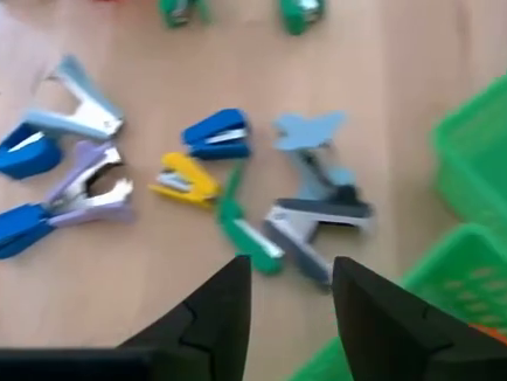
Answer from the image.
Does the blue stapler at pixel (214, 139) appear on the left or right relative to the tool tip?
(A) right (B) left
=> (B)
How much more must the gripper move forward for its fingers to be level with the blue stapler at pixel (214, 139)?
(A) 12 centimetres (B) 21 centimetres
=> (A)
